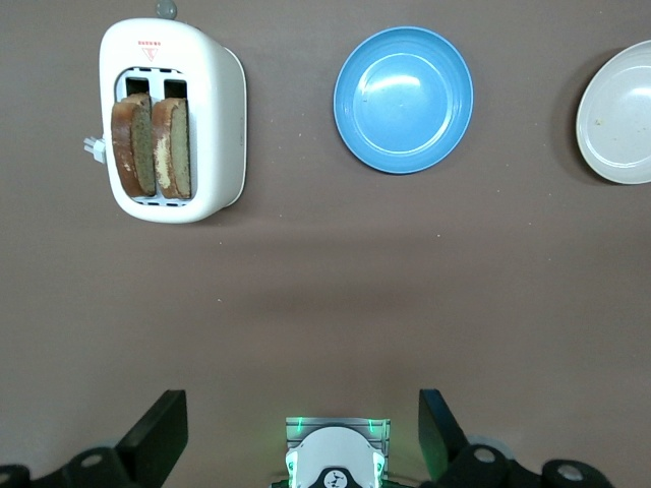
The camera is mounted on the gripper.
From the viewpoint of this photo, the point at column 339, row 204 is 625 millimeters away.
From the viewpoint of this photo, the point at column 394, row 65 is 561 millimeters away.
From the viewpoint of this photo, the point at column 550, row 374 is 711 millimeters away.
